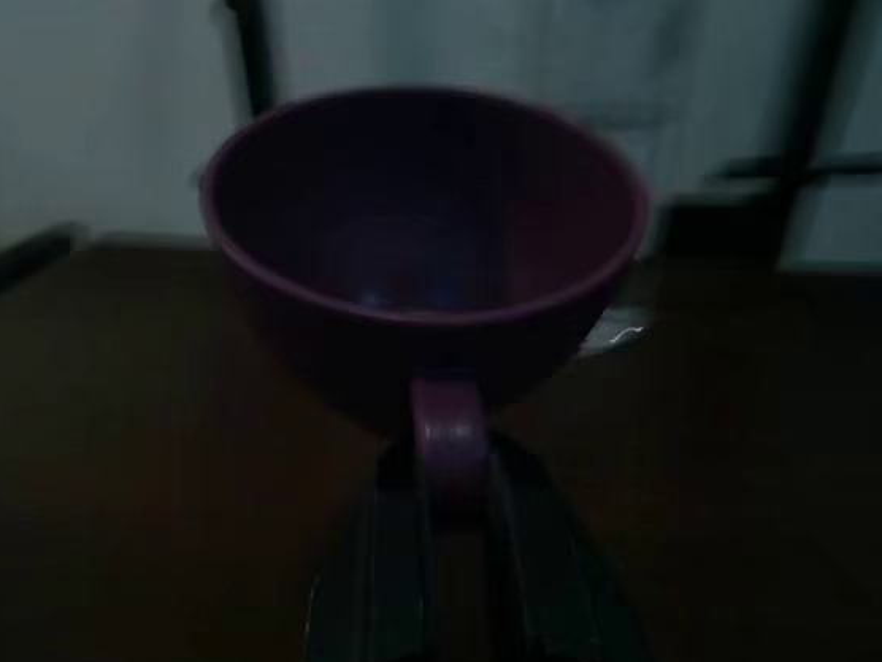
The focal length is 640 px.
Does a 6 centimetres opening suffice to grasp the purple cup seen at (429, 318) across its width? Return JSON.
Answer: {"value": false}
